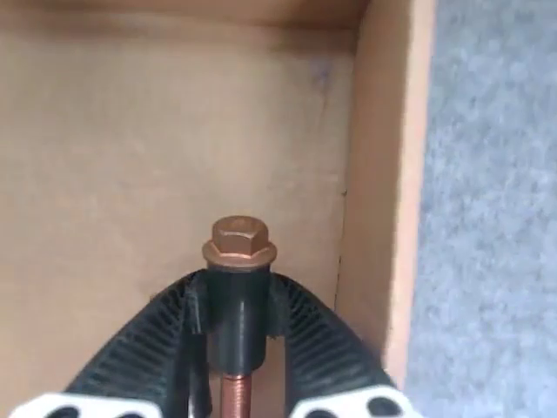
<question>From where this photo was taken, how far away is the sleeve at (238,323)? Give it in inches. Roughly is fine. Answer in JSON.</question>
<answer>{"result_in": 5}</answer>
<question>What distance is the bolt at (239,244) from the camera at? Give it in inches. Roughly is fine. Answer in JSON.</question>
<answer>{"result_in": 5}</answer>
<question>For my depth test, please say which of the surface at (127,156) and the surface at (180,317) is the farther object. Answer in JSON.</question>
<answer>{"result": "surface at (127,156)"}</answer>
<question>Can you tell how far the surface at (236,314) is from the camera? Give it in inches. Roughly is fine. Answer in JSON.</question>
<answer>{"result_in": 5}</answer>
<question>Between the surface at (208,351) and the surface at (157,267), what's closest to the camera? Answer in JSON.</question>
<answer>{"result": "surface at (208,351)"}</answer>
